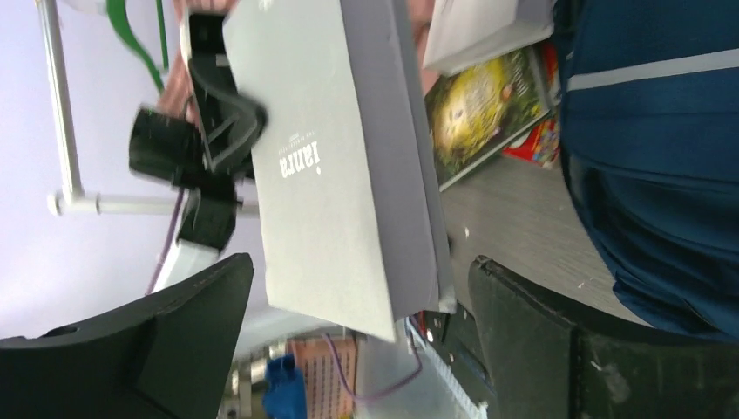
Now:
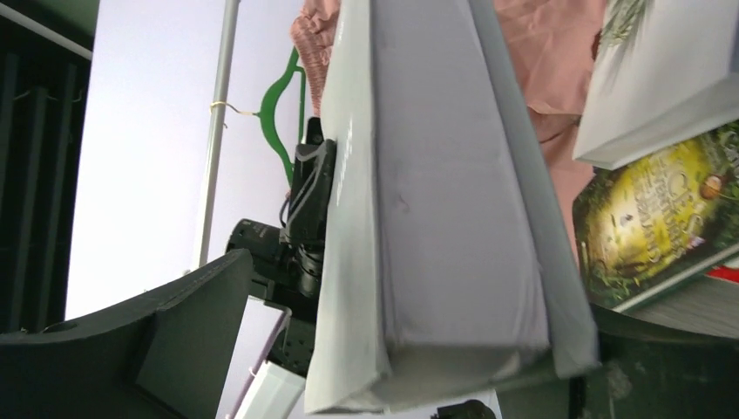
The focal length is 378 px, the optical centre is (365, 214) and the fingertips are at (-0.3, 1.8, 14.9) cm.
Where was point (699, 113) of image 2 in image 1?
[502, 41]
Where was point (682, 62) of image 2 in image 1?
[494, 3]
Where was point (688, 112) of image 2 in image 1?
[496, 40]
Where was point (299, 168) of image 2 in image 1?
[203, 97]
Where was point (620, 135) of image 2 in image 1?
[456, 51]
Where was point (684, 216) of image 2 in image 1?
[491, 114]
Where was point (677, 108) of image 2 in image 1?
[490, 37]
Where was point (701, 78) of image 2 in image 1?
[502, 19]
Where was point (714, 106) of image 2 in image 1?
[510, 37]
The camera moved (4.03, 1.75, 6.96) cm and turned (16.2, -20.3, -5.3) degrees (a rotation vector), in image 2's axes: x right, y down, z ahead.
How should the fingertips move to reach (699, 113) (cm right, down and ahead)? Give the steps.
Match in image 1: (502, 41)
Lens distortion: small
Corrected for the turn = (502, 41) rotated by (-16.2, 20.3, 5.3) degrees = (676, 157)
Parallax in y = 157 - 113 = 44 px
Pixels from centre = 157 - 214 = -57 px
Depth = (focal length * move down - pixels from centre * move ahead) / parallax = (378 * 1.75 - (-57) * 6.96) / 44 = (661.5 - (-396.72)) / 44 = 1058.22 / 44 = 24.1 cm
Right of the camera ≈ 21.6 cm
Down from the camera ≈ -6.5 cm
Offset = (right, down, depth) - fingertips = (21.6, -6.5, 24.1) - (-0.3, 1.8, 14.9) = (21.9, -8.3, 9.2) cm
Between the fingers? no
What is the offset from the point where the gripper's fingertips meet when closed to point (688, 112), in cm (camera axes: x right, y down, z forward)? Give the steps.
Match in image 1: (496, 40)
Lens distortion: small
Corrected for the turn = (496, 40) rotated by (-16.2, 20.3, 5.3) degrees = (668, 156)
Parallax in y = 156 - 112 = 44 px
Pixels from centre = 156 - 214 = -58 px
Depth = (focal length * move down - pixels from centre * move ahead) / parallax = (378 * 1.75 - (-58) * 6.96) / 44 = (661.5 - (-403.68)) / 44 = 1065.18 / 44 = 24.2 cm
Right of the camera ≈ 21.0 cm
Down from the camera ≈ -6.7 cm
Offset = (right, down, depth) - fingertips = (21.0, -6.7, 24.2) - (-0.3, 1.8, 14.9) = (21.3, -8.5, 9.3) cm
Between the fingers? no
